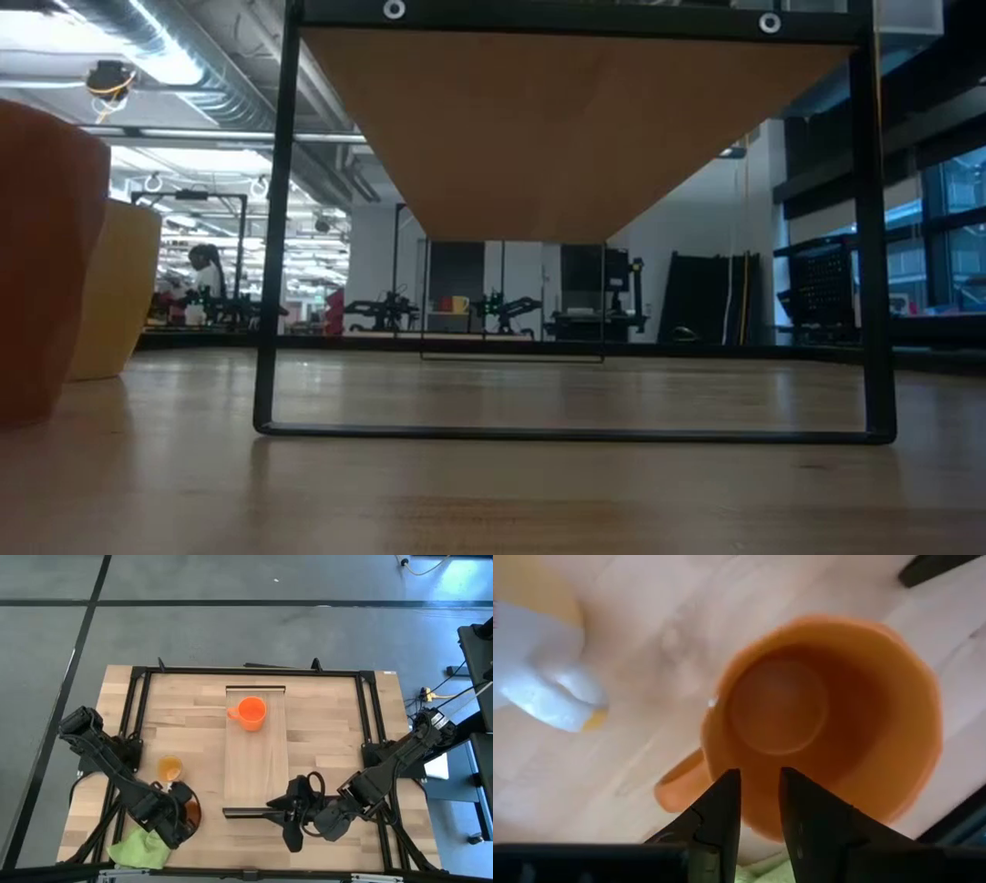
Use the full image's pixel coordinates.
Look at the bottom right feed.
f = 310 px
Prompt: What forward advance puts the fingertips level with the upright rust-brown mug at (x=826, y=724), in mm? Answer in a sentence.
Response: Moving straight along its axis, the tool tip reaches the level of the upright rust-brown mug at (x=826, y=724) after 76 mm.

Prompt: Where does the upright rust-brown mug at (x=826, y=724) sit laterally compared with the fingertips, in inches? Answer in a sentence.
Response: The sideways correction needed to align the end effector with the upright rust-brown mug at (x=826, y=724) is 2.0 in to the right.

